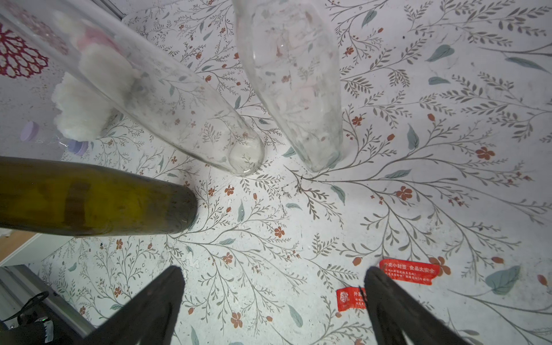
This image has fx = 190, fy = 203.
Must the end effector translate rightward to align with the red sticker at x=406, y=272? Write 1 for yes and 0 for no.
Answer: 1
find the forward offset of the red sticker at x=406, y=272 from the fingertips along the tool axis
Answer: Approximately 0.083 meters
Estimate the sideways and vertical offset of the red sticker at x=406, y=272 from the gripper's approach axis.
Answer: Right by 0.146 meters and down by 0.104 meters
